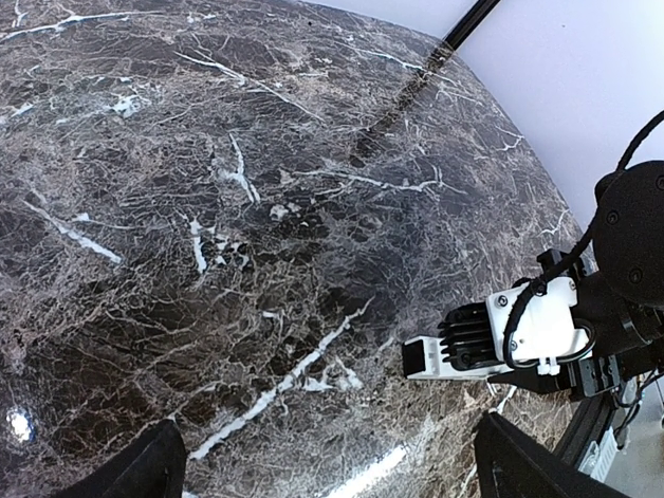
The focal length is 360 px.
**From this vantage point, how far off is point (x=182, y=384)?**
About 7.4 in.

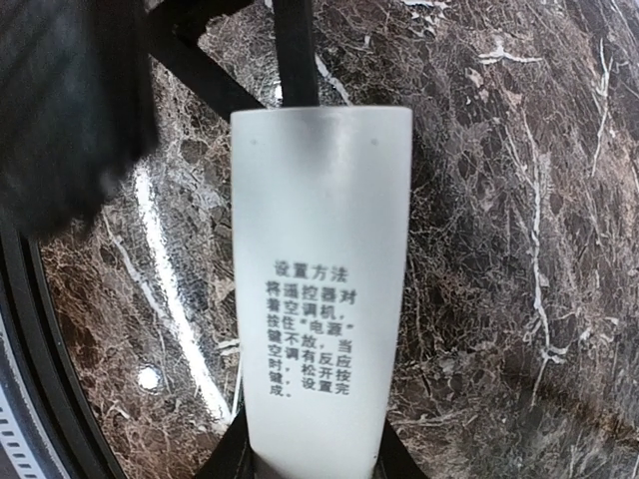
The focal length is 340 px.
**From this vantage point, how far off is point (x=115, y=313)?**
About 7.5 in.

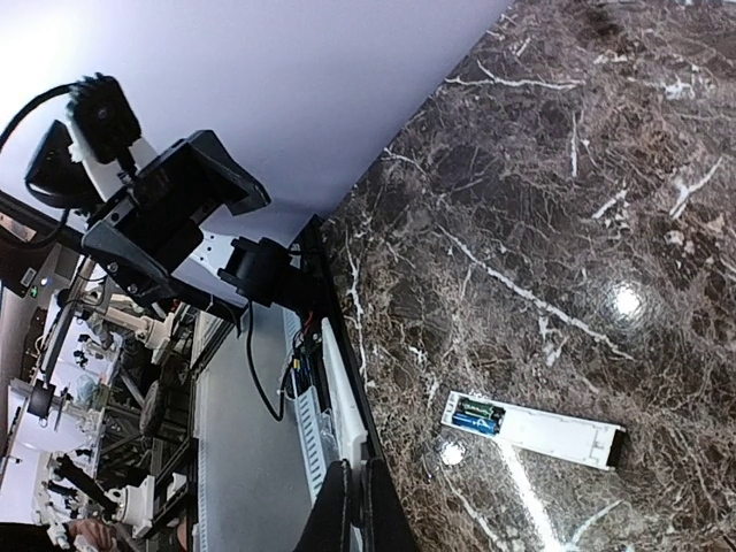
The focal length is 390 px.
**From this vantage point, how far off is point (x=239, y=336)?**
About 31.9 in.

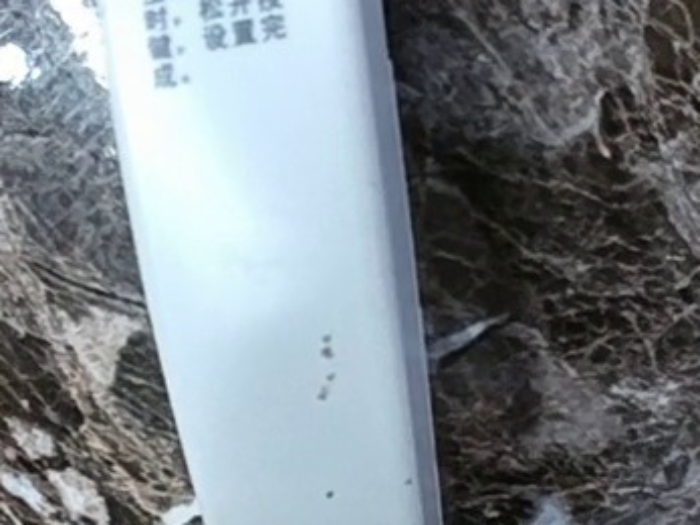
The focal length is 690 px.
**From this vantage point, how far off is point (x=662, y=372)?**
About 3.7 in.

